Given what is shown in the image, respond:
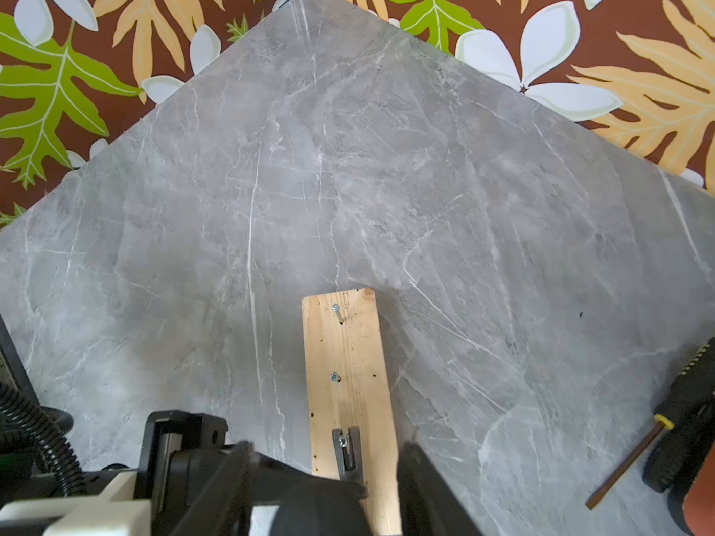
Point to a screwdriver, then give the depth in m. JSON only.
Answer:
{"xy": [625, 468], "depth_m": 0.332}

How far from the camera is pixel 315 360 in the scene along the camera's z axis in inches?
13.40

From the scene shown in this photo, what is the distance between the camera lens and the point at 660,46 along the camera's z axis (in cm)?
38.7

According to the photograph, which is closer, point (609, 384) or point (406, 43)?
point (609, 384)

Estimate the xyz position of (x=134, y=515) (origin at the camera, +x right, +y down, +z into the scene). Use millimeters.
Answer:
(-62, 64, 90)

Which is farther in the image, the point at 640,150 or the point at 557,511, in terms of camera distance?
the point at 640,150

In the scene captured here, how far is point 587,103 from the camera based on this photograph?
1.555 feet

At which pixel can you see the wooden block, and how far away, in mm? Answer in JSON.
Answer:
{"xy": [347, 363], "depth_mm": 337}

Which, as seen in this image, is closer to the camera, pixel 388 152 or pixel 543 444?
pixel 543 444

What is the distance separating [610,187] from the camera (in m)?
0.439

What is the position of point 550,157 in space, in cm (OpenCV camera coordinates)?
(23.9, -13.0, 45.9)

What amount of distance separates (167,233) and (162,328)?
125mm

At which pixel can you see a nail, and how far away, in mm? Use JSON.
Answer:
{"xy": [343, 440], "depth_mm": 306}

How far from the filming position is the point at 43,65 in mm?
434

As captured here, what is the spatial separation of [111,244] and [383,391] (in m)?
0.411

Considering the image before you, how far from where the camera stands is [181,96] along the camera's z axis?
0.544 meters

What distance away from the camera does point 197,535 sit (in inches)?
2.40

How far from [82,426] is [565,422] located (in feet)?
1.682

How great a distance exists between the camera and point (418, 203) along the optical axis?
0.445m

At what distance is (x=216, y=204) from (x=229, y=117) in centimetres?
14.8
